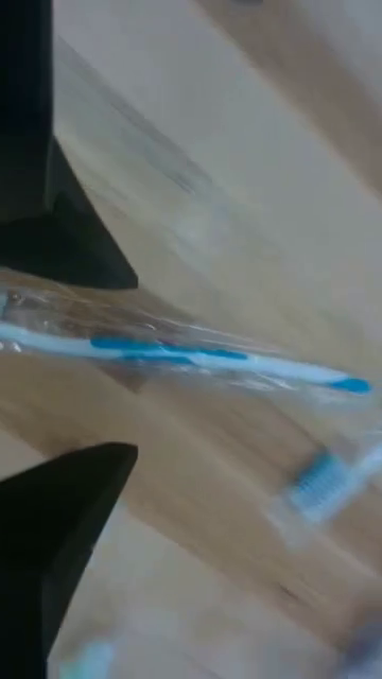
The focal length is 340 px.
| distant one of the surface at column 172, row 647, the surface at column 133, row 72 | the surface at column 172, row 647 |
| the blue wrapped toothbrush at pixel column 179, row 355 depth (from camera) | 147 millimeters |
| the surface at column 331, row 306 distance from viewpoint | 154 millimeters |
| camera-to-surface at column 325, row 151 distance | 143 millimeters |
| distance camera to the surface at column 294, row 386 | 157 millimeters |
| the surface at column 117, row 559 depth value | 156 millimeters |
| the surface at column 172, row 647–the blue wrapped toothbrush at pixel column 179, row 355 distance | 146 millimeters |
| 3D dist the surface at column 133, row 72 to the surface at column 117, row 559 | 205 millimeters |
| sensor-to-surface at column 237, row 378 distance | 152 millimeters |
